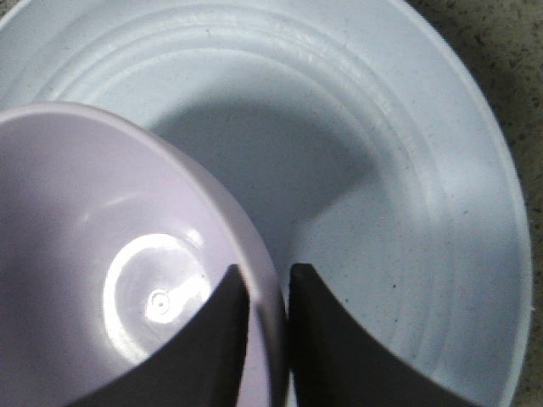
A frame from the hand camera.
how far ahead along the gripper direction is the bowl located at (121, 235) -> 4.2cm or so.
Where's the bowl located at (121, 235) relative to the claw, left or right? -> The bowl located at (121, 235)? left.
